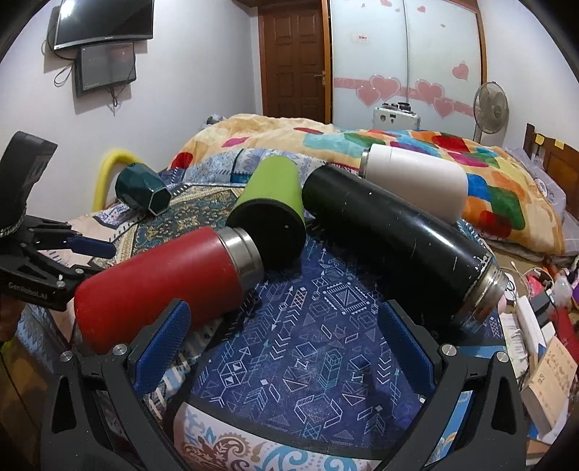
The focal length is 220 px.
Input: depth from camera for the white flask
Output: Depth: 21.4 centimetres.
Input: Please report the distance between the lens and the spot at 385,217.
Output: The camera is 15.6 centimetres from the spot at 385,217.
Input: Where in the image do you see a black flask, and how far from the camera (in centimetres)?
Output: 391,235, 14.9 centimetres
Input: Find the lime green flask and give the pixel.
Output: 271,202
